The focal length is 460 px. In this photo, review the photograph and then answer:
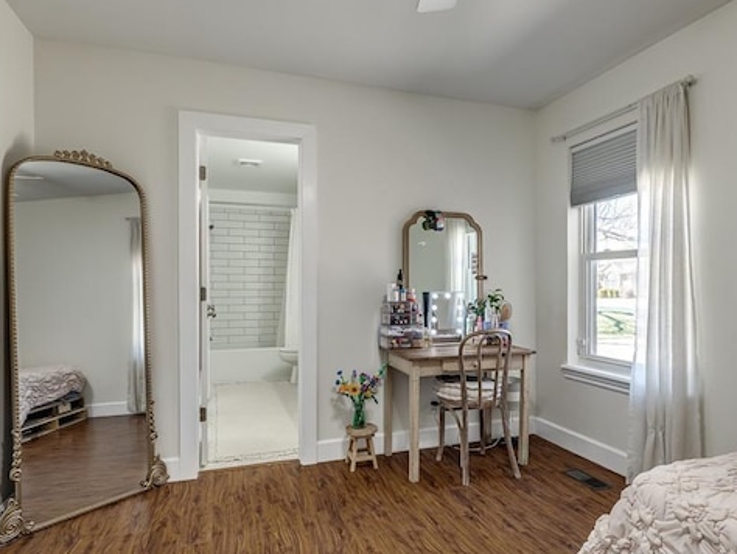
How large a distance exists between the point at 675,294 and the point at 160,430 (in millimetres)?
3075

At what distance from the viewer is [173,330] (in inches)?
113

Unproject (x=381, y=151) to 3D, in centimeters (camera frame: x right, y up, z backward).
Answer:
(10, 88, -332)

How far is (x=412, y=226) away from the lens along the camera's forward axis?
132 inches

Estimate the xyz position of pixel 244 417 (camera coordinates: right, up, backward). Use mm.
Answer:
(-1149, -1328, -4273)

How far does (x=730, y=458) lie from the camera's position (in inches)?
59.7

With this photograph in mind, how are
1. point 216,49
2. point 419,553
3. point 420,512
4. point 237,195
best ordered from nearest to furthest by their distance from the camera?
1. point 419,553
2. point 420,512
3. point 216,49
4. point 237,195

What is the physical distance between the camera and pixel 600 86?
3065mm

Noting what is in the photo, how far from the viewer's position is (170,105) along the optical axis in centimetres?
294

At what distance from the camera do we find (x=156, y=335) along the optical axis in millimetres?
2846

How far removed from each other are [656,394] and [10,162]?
11.8 ft

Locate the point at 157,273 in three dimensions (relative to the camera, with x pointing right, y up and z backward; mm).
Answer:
(-1277, 15, -2866)

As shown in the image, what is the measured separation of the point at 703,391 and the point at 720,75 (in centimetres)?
162

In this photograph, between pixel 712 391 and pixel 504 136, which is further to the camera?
pixel 504 136

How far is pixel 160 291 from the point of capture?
286 centimetres

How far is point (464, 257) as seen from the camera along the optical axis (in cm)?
350

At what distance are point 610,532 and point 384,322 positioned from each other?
200 centimetres

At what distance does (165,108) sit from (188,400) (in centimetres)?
180

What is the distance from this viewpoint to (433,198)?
3.44 meters

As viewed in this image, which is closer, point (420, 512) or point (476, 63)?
point (420, 512)

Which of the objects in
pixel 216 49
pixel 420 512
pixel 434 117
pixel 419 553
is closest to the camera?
pixel 419 553

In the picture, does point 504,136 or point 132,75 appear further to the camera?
point 504,136

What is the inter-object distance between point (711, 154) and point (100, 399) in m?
3.60
